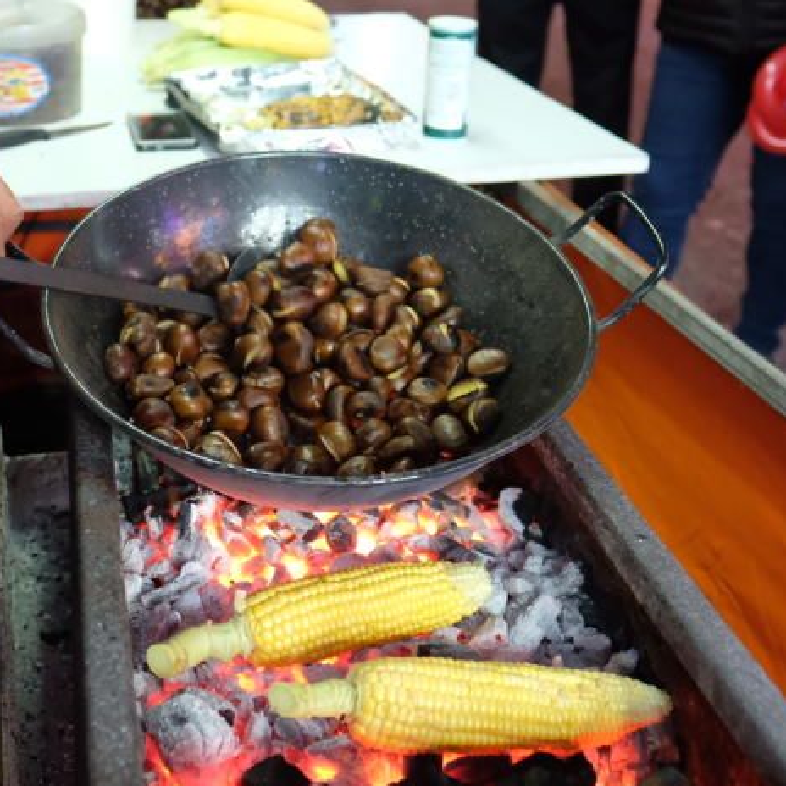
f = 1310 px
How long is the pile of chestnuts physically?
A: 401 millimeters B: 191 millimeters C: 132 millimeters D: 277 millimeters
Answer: D
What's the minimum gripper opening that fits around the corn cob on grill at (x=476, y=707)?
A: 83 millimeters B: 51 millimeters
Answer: B
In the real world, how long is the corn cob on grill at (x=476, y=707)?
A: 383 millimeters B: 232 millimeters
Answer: B
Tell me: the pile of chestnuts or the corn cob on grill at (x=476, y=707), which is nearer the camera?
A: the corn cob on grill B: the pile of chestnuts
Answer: A
